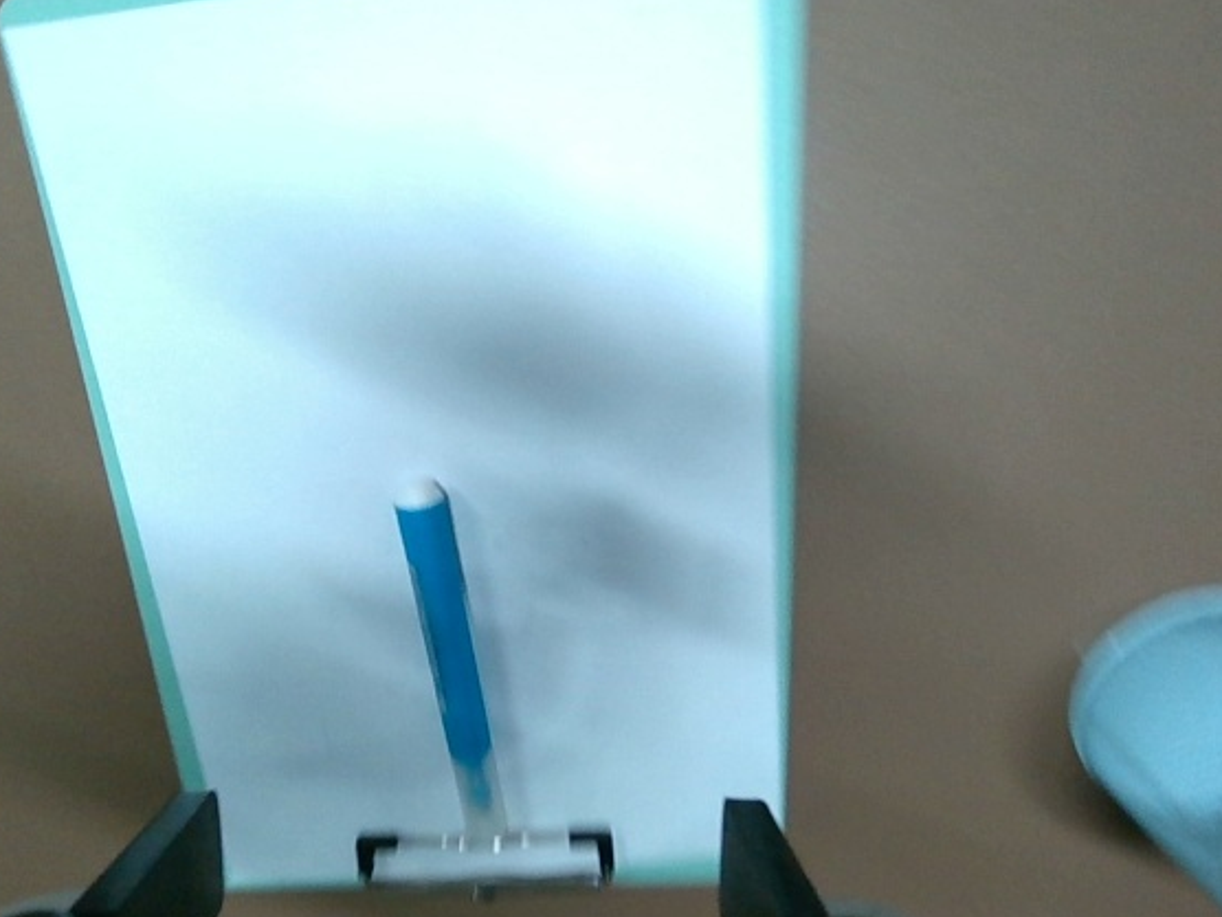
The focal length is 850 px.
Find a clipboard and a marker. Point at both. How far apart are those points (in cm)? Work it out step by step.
Clipboard: at (486, 311), depth ≈ 25.7 cm
Marker: at (447, 638), depth ≈ 27.7 cm
Gap in the image plane ≈ 10.3 cm
Depth gap = 27.7 - 25.7 = 2.0 cm
Total distance = sqrt(gap in the image plane^2 + depth gap^2) = sqrt(10.3^2 + 2.0^2) = 10.5 cm
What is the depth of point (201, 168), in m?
0.25
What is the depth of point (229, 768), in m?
0.31
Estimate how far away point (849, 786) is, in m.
0.30
